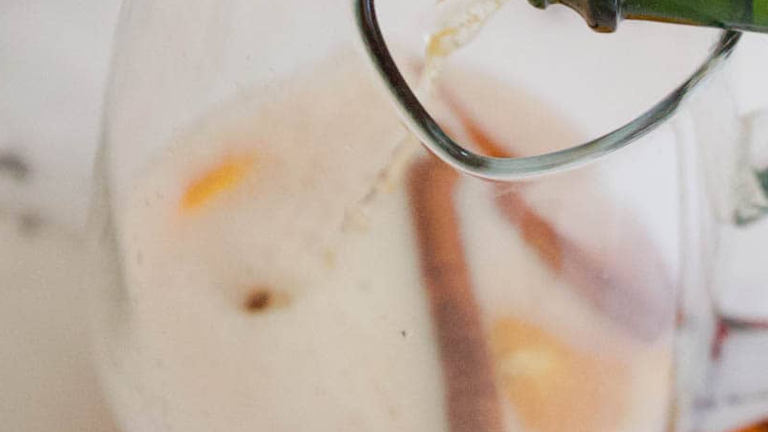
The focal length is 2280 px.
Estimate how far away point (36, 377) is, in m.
0.517
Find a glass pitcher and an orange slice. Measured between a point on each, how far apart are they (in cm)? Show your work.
Glass pitcher: pixel (474, 198), depth ~ 44.8 cm
Orange slice: pixel (558, 383), depth ~ 46.1 cm
Difference in the image plane ~ 4.2 cm
Depth difference = 46.1 - 44.8 = 1.3 cm
Total distance = sqrt(difference in the image plane**2 + depth difference**2) = sqrt(4.2**2 + 1.3**2) = 4.4 cm
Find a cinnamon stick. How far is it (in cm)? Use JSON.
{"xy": [457, 333], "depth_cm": 46.1}
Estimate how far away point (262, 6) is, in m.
0.429
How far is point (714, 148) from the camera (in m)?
0.461
